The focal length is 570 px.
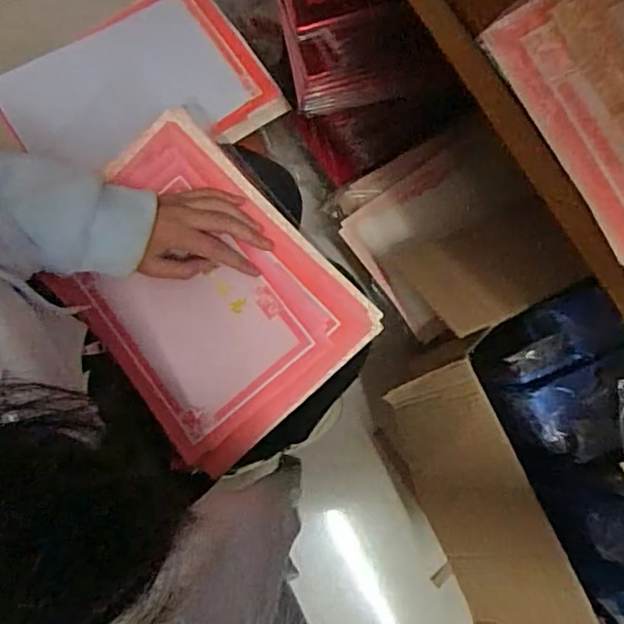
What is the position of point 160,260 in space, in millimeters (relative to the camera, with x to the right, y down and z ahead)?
(-138, -47, 513)

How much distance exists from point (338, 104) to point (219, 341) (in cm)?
33.0

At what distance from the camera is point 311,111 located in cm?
67.7

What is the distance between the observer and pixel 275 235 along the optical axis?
53.4 cm

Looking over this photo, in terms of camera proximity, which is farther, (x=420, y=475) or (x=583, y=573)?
(x=420, y=475)

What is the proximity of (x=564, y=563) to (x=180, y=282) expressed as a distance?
0.47 metres

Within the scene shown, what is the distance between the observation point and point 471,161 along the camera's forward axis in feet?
2.60

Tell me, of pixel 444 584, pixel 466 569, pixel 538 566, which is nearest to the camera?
pixel 538 566

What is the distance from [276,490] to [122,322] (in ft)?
0.69

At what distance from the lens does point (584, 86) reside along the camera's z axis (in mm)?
380

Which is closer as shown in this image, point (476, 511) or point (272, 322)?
point (272, 322)

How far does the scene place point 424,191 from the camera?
0.82 metres

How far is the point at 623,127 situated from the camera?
0.37 m

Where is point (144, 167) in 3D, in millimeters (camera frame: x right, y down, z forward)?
(-164, -141, 550)

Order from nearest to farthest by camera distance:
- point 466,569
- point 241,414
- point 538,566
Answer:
point 241,414, point 538,566, point 466,569

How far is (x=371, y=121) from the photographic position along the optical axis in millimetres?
730

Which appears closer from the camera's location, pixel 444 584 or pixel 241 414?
pixel 241 414

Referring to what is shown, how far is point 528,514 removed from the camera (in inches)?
23.61

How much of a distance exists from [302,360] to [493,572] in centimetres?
35.0

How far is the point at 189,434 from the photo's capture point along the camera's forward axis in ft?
1.70

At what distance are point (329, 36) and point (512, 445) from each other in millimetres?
447

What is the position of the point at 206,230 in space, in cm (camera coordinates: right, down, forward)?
(-9.6, -7.4, 51.2)

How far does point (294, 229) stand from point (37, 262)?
22.8cm
